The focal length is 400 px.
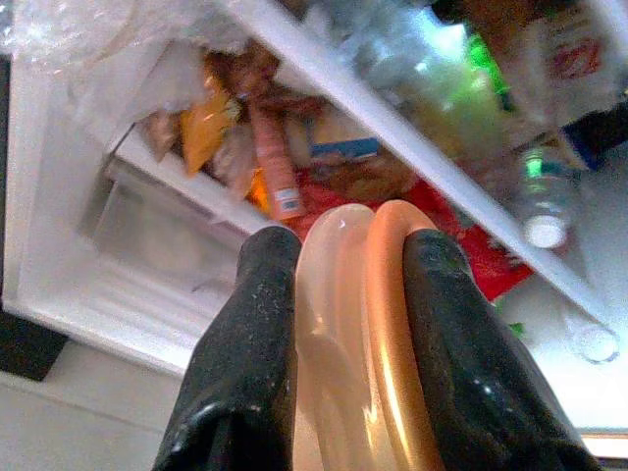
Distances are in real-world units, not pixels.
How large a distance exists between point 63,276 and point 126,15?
517mm

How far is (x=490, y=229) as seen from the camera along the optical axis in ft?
1.268

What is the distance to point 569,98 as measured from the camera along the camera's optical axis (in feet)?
1.450

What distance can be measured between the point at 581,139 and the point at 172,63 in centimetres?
51.1

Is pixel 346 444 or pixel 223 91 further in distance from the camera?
pixel 223 91

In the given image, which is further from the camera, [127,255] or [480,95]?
[127,255]

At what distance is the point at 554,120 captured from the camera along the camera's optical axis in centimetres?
43.5

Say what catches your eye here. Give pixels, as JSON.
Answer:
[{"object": "clear bottle", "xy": [539, 196]}]

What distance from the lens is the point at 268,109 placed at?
0.446m

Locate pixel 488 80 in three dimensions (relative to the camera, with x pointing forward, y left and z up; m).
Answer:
(0.519, -0.224, 0.200)

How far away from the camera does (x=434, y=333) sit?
0.064 metres

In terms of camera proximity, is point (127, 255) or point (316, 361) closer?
point (316, 361)

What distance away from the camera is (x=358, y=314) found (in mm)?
80

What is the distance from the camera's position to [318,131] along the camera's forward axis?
47.1cm

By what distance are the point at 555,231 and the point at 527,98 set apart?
0.155m

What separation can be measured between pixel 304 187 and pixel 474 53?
0.282m

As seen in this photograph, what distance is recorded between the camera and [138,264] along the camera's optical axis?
2.089 ft

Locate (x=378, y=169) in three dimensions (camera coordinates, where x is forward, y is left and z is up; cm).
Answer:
(49.4, -7.6, 7.9)
